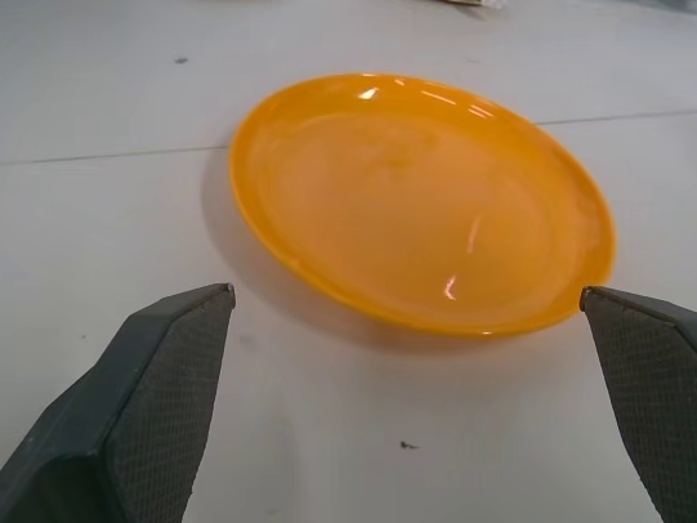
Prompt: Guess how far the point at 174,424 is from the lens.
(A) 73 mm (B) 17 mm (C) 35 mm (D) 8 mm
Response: (A) 73 mm

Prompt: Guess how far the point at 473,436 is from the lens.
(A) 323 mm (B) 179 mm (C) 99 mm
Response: (B) 179 mm

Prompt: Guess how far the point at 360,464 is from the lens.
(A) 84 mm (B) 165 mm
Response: (B) 165 mm

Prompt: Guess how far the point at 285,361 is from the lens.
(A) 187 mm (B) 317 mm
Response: (A) 187 mm

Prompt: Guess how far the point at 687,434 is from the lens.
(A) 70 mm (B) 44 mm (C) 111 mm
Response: (A) 70 mm

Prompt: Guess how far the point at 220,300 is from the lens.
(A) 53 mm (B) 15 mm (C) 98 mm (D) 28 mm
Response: (C) 98 mm

